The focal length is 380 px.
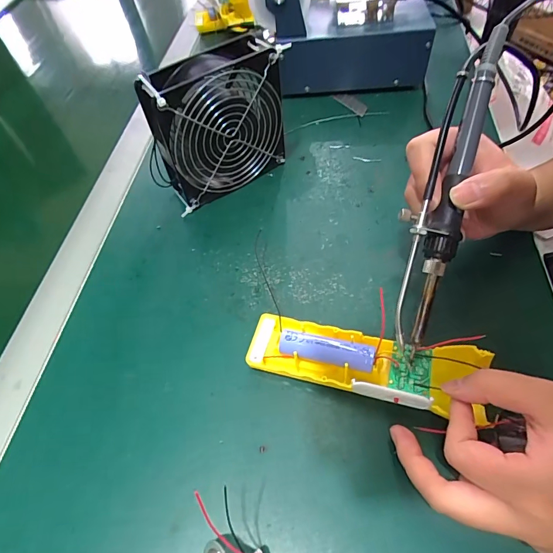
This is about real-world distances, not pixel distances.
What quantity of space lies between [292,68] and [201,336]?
1.100ft

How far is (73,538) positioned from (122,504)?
0.03 meters

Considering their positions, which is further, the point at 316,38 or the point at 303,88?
the point at 303,88

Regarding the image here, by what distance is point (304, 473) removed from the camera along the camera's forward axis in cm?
25.1

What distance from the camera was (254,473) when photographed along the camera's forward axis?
0.25m

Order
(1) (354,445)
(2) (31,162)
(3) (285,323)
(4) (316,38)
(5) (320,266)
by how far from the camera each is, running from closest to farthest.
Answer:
(1) (354,445) → (3) (285,323) → (5) (320,266) → (4) (316,38) → (2) (31,162)

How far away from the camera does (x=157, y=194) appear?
1.334ft

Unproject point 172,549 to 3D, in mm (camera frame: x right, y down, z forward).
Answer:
(-63, 166, 231)

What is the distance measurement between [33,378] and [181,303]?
126mm

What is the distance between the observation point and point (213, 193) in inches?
15.27

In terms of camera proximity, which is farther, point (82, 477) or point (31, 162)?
point (31, 162)

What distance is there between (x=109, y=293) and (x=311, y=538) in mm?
247

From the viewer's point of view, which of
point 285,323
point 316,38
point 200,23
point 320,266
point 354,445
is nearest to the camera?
point 354,445

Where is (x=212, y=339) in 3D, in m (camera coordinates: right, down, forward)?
(-0.052, 0.051, 0.309)

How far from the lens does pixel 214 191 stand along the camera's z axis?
1.273 feet

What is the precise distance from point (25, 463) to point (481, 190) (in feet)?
1.14

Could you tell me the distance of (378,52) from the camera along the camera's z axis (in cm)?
43.9

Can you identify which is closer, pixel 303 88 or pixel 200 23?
pixel 303 88

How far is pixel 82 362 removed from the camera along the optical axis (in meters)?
0.30

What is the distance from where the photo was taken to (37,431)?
275 millimetres

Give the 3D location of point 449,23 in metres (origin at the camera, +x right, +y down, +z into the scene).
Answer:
(0.250, -0.367, 0.552)

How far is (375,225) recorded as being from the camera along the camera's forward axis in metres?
0.36

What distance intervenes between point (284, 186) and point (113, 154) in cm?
21.9
